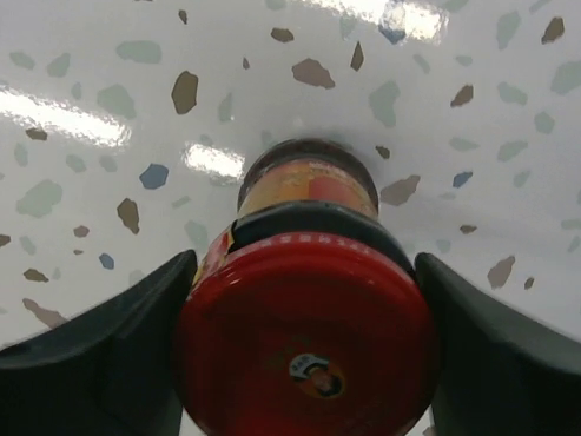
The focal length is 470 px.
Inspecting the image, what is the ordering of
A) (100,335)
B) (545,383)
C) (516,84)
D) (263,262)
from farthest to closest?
(516,84) → (263,262) → (100,335) → (545,383)

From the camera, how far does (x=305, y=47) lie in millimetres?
212

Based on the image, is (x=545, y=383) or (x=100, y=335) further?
(x=100, y=335)

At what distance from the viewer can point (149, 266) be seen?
0.837 ft

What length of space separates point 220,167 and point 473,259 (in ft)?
0.47

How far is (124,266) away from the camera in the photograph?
0.839ft

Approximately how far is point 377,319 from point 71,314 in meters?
0.22

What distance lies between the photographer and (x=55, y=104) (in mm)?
226

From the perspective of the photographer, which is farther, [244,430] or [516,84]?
[516,84]

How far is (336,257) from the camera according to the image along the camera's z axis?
0.10 meters

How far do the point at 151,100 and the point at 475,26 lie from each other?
0.510 ft

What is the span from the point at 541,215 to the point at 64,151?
0.25m

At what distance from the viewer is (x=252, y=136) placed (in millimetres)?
227

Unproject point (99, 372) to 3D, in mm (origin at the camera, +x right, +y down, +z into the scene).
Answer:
(-32, 26, 79)

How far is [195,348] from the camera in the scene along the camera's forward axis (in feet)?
0.36

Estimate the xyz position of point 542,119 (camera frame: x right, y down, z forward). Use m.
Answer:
(0.123, -0.048, 0.218)

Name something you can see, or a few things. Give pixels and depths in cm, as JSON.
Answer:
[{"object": "red-capped bottle", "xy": [308, 354], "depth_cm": 11.0}]

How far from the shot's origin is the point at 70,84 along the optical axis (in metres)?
0.22
